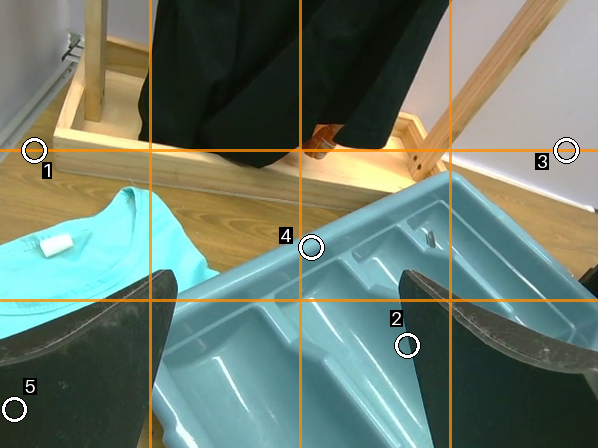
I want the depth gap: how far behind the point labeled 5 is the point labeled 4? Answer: Depth difference is 33.3cm.
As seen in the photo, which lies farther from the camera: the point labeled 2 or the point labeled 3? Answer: The point labeled 3 is the farther one.
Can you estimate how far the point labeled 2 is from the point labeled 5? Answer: Straight line: 39.3cm.
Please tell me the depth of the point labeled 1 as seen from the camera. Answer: Depth: 46.4cm.
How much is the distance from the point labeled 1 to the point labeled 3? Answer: approx 94.2cm
